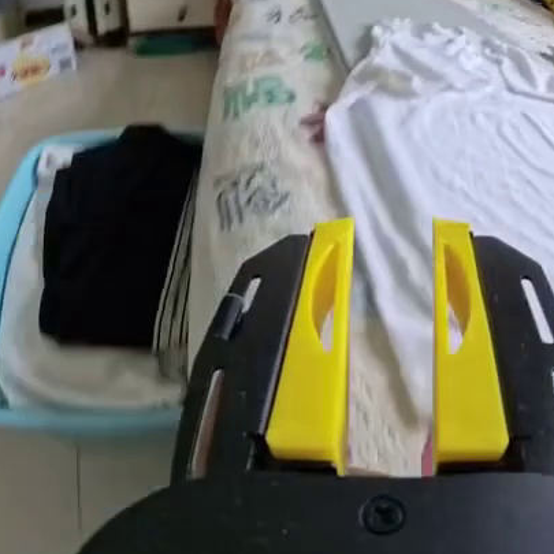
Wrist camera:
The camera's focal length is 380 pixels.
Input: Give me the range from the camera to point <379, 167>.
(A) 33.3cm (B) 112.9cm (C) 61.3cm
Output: A
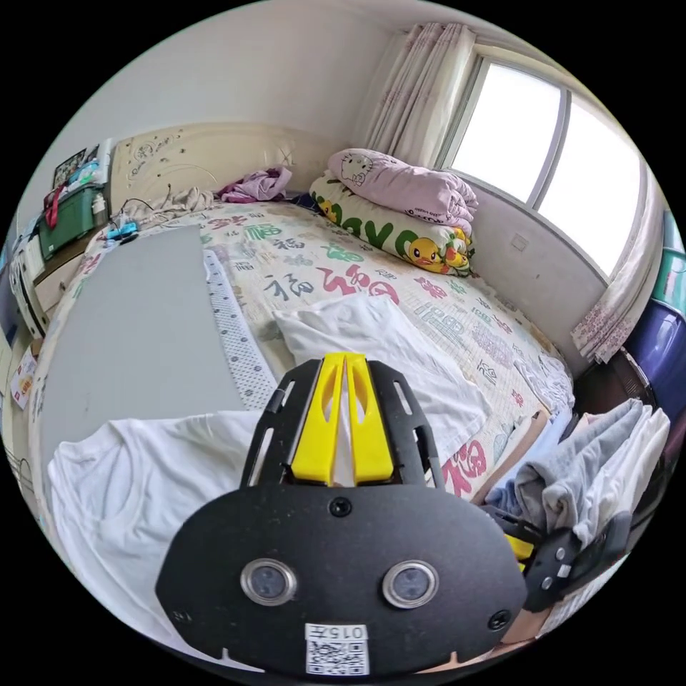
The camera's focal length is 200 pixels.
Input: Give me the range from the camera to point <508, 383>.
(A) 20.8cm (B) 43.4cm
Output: B
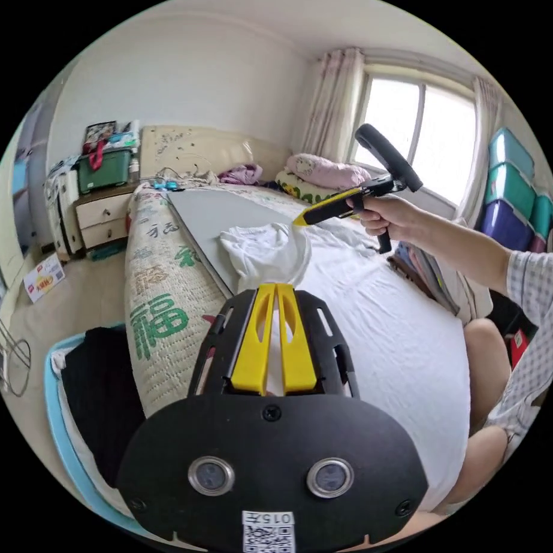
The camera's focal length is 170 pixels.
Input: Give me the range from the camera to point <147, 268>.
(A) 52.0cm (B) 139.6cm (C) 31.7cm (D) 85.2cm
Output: C
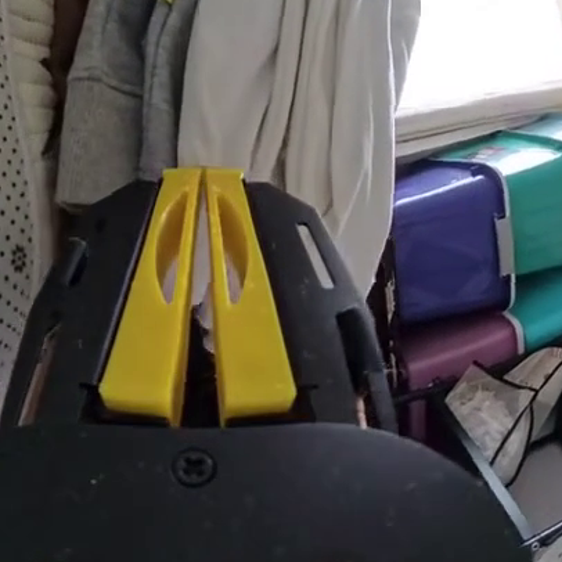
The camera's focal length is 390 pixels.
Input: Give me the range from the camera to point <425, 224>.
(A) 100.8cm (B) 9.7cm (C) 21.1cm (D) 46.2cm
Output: A
